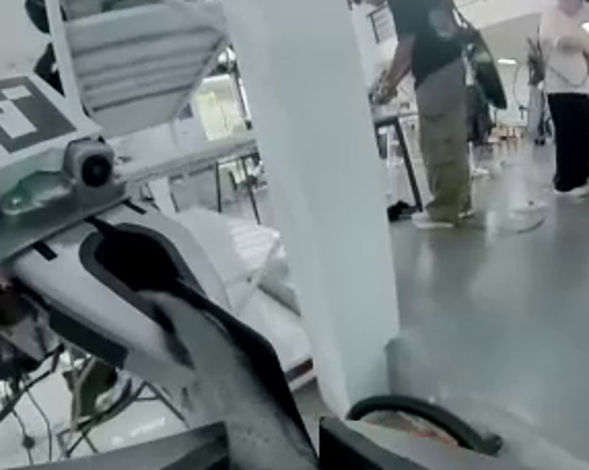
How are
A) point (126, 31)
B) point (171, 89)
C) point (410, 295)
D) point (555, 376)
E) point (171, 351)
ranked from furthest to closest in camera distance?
point (171, 89), point (410, 295), point (126, 31), point (555, 376), point (171, 351)

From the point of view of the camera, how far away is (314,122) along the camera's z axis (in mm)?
729

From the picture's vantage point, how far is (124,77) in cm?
115.3

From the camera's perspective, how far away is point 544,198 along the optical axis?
79.22 inches

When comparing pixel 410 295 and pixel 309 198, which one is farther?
pixel 410 295

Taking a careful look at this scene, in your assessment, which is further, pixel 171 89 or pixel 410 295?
pixel 171 89

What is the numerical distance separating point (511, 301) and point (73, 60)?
1.728 metres

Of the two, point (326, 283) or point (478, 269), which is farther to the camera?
point (478, 269)

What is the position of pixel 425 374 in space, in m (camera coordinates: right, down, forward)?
(0.403, 0.419, 0.852)

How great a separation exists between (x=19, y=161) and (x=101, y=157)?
4.6 centimetres

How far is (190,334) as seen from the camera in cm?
12.7

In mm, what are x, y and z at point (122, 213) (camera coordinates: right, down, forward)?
(-105, -15, 177)

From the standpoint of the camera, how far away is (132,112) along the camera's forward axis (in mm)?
1656

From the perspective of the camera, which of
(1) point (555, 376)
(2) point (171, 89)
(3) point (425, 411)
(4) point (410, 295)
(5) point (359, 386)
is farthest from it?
(2) point (171, 89)

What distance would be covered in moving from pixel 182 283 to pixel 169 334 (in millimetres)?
38

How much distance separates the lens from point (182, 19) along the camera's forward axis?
2.751 feet

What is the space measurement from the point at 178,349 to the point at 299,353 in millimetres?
1123

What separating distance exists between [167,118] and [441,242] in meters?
1.999

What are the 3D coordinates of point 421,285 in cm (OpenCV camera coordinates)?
(56.3, 21.7, 131.2)

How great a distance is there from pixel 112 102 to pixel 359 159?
51.15 inches

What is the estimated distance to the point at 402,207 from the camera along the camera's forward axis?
2.343 meters

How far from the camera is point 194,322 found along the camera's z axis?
132 millimetres

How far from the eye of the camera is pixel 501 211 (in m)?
1.976
